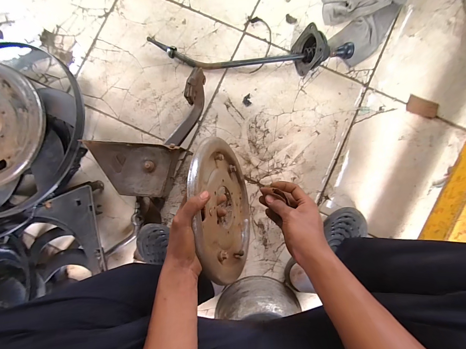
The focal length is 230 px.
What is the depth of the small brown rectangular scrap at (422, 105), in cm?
66.3
